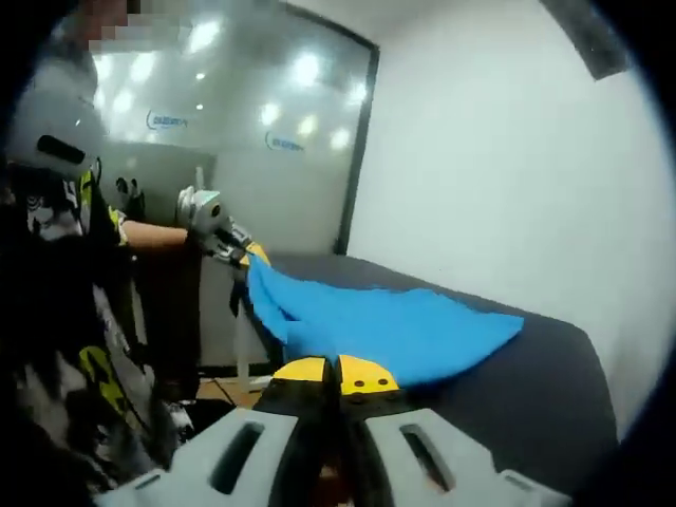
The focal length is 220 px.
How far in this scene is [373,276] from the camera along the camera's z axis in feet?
2.508

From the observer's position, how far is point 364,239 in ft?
3.926

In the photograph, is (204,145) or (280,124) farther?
(280,124)

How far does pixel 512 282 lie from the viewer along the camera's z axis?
55.3cm

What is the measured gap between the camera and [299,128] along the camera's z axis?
3.494ft

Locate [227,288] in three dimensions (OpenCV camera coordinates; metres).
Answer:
(-0.569, 0.193, 1.062)

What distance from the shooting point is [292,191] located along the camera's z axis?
44.56 inches

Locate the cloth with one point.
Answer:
(401, 327)

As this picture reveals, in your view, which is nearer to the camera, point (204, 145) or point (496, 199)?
point (496, 199)

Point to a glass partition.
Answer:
(243, 158)

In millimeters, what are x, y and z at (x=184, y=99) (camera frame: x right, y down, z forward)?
(-734, -737, 698)

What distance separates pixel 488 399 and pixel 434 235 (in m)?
0.763

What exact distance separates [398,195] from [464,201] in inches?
13.68

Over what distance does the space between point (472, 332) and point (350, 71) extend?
5.164ft

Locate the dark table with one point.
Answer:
[539, 391]

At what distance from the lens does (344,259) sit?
107.9cm

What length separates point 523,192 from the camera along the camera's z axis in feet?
1.723

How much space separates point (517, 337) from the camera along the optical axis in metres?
0.297

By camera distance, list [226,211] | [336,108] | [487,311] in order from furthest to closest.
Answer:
[336,108], [487,311], [226,211]

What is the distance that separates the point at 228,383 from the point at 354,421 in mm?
1280
